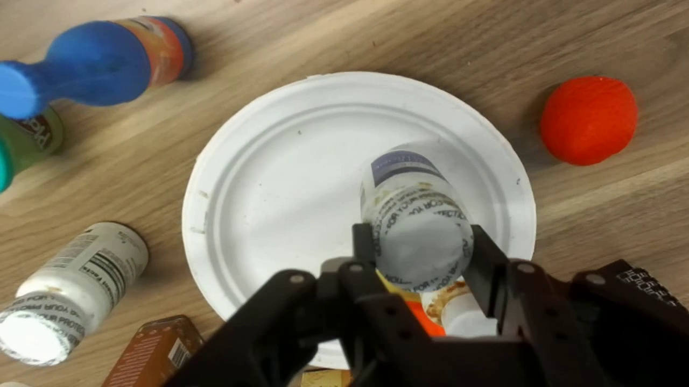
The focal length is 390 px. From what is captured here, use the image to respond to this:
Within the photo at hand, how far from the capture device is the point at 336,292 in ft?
0.394

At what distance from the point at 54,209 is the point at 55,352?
10.3 cm

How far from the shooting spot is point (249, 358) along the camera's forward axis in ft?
0.286

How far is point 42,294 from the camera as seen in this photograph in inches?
8.10

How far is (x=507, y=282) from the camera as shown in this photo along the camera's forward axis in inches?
4.75

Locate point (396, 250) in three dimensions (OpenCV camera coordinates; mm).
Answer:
(19, 21, 151)

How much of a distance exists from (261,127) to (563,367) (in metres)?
0.179

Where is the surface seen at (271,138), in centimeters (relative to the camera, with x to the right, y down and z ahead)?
(-4.3, -3.3, 22.7)

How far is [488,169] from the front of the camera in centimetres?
22.2

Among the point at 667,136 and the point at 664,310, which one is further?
the point at 667,136

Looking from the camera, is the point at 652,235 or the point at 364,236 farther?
the point at 652,235

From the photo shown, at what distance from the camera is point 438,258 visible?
150mm

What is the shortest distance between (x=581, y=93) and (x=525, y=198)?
0.064 m

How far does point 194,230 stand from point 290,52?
4.80 inches

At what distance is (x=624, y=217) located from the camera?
255 millimetres

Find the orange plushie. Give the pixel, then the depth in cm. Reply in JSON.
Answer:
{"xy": [589, 121], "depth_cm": 18.9}

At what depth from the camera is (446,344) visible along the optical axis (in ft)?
0.311

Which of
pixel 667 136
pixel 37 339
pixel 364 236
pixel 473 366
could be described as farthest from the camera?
pixel 667 136
